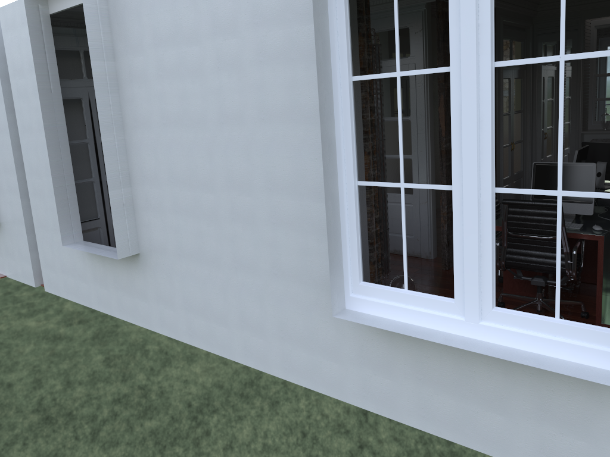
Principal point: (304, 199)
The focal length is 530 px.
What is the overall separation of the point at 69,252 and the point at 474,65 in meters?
4.48

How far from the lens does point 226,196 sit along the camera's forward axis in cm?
366

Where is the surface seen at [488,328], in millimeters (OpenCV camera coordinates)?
(856, 607, 2464)

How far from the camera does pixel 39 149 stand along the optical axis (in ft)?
17.5

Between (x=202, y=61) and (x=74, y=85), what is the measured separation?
272 centimetres

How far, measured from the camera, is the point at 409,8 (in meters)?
5.60

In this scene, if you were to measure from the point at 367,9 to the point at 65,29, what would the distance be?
3291 millimetres

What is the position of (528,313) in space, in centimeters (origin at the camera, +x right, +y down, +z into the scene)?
(100, 51, 236)

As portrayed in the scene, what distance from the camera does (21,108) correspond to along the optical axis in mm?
5422

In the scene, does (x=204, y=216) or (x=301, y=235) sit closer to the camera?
(x=301, y=235)

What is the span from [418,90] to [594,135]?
3.15 m

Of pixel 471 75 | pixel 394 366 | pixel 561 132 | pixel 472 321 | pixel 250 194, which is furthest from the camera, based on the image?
pixel 250 194

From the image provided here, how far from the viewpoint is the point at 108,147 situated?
4.21 metres

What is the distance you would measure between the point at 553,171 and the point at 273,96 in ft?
8.45

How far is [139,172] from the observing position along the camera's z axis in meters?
4.28

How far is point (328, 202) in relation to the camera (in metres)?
2.80

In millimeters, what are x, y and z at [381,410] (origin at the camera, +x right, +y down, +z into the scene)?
(455, 1256, 3133)

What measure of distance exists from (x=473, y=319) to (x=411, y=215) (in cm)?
360

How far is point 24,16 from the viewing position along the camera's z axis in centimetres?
502

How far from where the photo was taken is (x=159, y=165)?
4.09 metres

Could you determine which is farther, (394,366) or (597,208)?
(597,208)

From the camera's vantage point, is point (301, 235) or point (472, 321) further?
point (301, 235)

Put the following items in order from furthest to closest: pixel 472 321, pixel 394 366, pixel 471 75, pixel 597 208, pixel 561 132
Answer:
pixel 597 208 > pixel 394 366 > pixel 472 321 > pixel 471 75 > pixel 561 132
